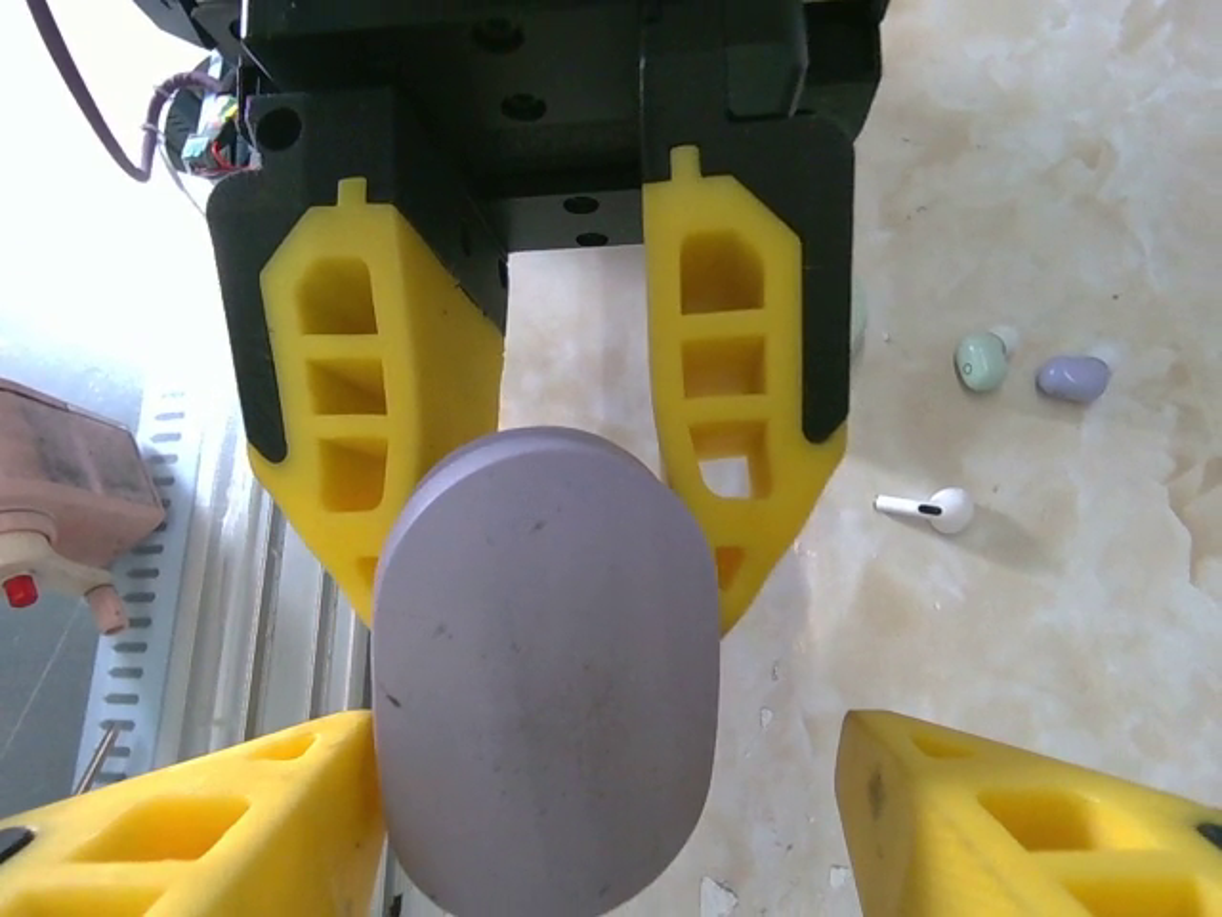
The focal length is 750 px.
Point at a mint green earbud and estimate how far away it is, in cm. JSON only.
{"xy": [982, 360], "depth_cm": 27.3}
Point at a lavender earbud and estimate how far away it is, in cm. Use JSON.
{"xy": [1074, 377], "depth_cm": 26.4}
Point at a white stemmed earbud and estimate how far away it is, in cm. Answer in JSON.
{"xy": [930, 509], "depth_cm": 26.3}
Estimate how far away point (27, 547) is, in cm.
27.8
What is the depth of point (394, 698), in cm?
7.9
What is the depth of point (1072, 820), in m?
0.070
